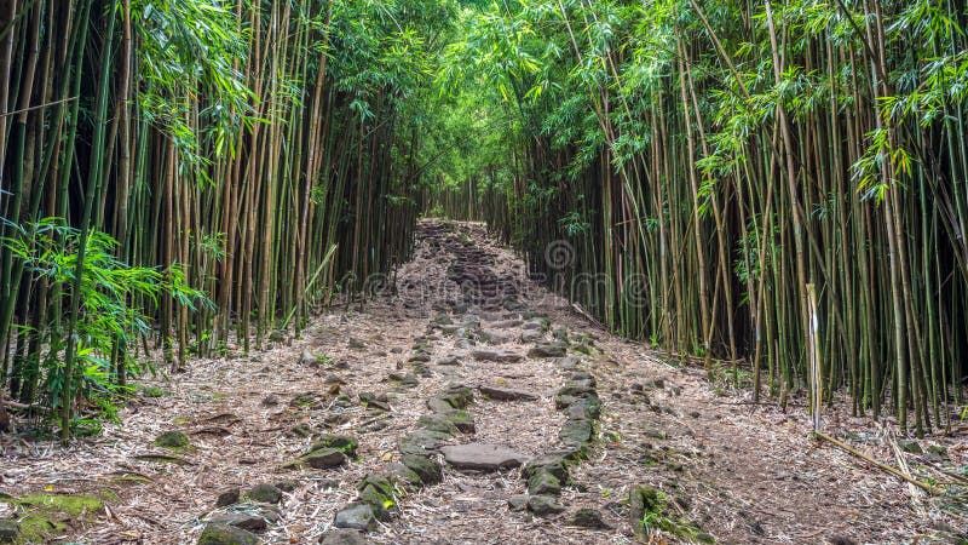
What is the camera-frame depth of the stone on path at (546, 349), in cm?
416.4
